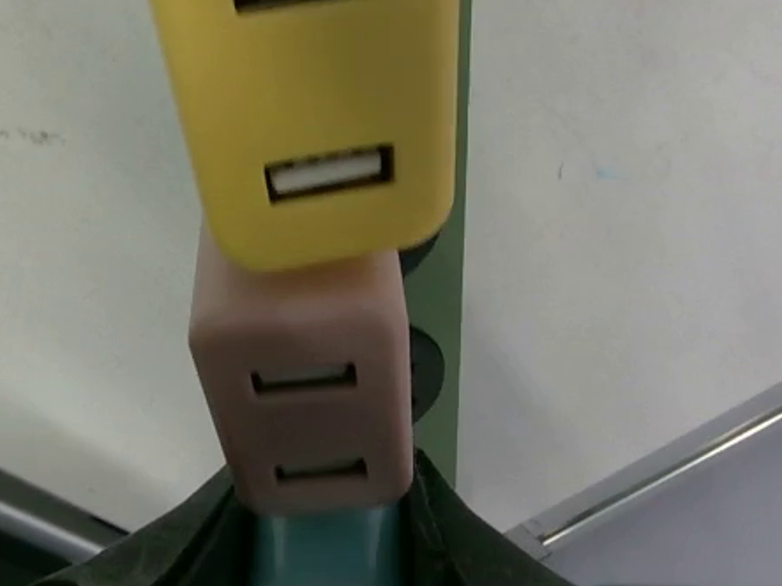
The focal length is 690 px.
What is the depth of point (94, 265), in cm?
15.5
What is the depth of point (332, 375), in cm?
8.3
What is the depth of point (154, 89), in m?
0.131
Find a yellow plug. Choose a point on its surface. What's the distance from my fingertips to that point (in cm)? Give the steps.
Where the fingertips would meet: pixel (322, 433), depth ~ 14.9 cm
Yellow plug: pixel (311, 41), depth ~ 5.6 cm
Forward = object depth - fingertip depth = 5.6 - 14.9 = -9.3 cm
Right of the fingertips ~ 0.2 cm
Down from the fingertips ~ -4.3 cm
Straight-line distance = sqrt(forward**2 + right**2 + down**2) = sqrt((-9.3)**2 + 0.2**2 + (-4.3)**2) = 10.2 cm
